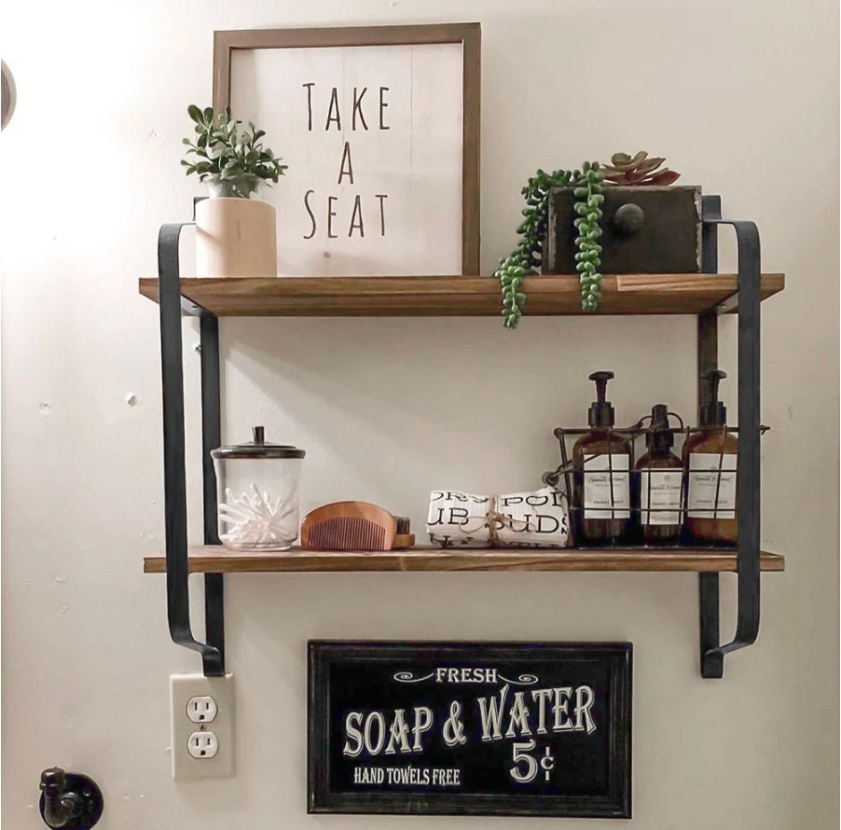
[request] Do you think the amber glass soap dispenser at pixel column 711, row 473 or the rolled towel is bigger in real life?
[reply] The bigger one is the amber glass soap dispenser.
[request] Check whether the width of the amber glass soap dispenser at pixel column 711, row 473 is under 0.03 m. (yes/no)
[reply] No
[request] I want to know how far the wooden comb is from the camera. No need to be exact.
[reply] Depth: 1.3 m.
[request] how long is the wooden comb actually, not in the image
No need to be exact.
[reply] It measures roughly 0.1 m.
